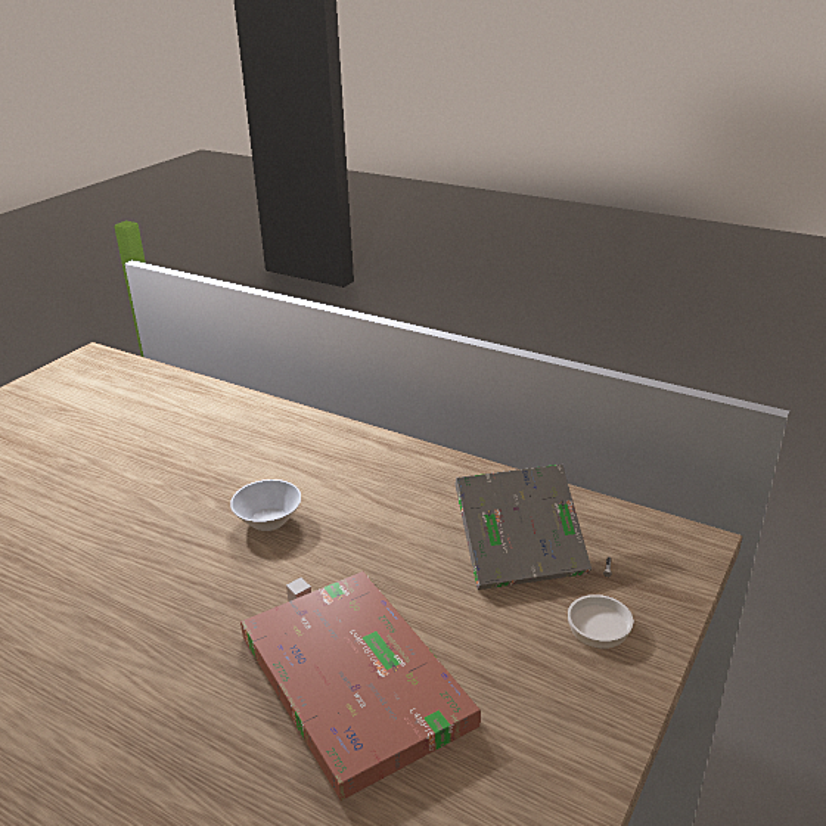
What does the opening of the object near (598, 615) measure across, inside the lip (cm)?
6.8

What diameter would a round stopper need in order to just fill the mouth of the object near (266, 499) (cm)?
9.1

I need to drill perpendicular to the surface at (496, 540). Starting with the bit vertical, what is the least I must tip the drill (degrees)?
31

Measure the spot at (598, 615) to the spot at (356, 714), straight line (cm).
31.6

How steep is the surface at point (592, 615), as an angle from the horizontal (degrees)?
0

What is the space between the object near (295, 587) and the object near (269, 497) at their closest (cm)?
11.0

